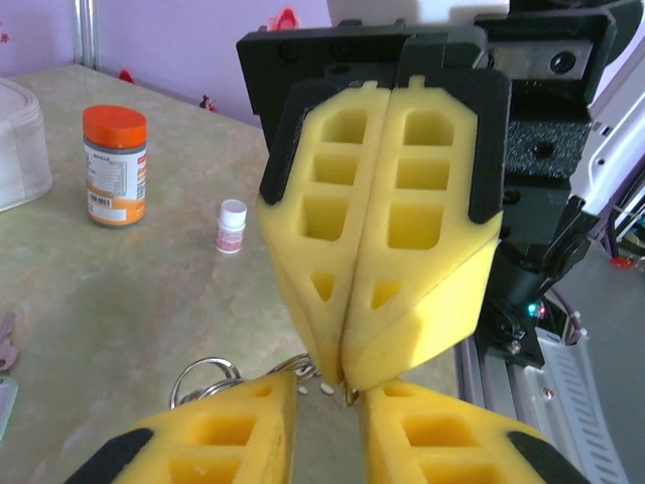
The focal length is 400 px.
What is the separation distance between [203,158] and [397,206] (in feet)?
1.743

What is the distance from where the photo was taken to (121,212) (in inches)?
15.19

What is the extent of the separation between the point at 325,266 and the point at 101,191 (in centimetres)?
36.2

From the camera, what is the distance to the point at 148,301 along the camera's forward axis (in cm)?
33.5

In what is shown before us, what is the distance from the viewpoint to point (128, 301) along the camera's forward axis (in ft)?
1.082

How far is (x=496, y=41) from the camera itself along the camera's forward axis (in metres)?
0.109

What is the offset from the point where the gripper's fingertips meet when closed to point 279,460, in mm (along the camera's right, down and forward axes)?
(-8, 6, -32)

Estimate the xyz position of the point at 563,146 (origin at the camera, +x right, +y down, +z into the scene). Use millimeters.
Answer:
(70, -28, 114)

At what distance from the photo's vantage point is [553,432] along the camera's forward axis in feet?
1.120

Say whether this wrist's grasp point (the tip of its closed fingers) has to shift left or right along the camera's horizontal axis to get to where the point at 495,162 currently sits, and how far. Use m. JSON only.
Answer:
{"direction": "right", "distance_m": 0.034}

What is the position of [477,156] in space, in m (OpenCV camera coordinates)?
(0.032, -0.017, 0.080)

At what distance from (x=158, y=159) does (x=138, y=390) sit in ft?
1.135

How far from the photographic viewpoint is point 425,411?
7.1cm

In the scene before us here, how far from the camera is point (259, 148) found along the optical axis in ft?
2.109

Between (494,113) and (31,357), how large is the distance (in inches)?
12.60

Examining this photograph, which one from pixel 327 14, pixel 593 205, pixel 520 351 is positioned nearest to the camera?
pixel 593 205

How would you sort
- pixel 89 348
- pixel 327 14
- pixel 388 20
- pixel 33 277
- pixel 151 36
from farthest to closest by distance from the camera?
pixel 151 36 > pixel 327 14 > pixel 33 277 > pixel 89 348 > pixel 388 20

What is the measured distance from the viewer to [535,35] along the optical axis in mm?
105

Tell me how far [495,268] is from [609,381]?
0.545ft

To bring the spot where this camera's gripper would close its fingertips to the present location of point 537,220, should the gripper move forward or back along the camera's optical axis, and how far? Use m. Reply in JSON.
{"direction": "forward", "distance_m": 0.034}

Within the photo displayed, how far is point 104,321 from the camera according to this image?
12.16 inches

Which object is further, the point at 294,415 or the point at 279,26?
the point at 279,26

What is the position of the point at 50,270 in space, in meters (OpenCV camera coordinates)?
(-0.231, 0.025, 0.333)

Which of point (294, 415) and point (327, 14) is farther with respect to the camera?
point (327, 14)

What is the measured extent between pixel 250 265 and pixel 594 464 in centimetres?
35.0

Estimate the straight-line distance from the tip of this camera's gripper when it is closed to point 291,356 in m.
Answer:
0.246

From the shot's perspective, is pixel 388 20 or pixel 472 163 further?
pixel 388 20
